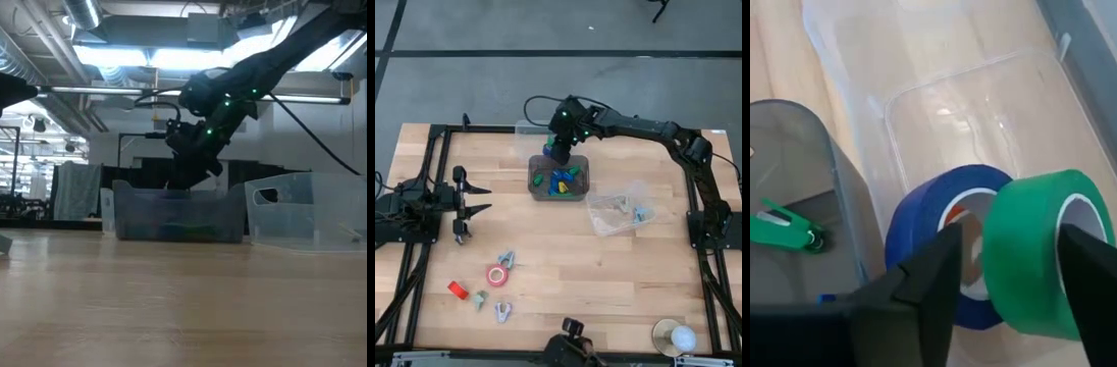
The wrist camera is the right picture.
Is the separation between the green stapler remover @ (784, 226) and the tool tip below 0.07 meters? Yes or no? No.
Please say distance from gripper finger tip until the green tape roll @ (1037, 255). 1.1 centimeters, roughly.
